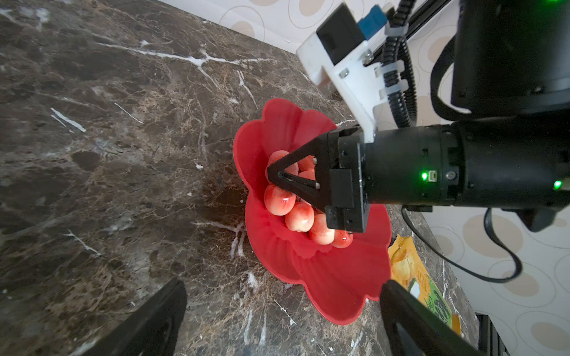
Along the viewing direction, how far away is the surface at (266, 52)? Somewhere near 0.391 m.
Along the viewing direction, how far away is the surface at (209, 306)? Somewhere near 0.168 m.
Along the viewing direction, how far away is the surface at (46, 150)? Somewhere near 0.147 m.
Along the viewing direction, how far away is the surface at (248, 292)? Somewhere near 0.191 m.
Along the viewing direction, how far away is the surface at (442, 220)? Somewhere near 0.567 m.
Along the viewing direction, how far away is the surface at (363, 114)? Somewhere near 0.144 m.
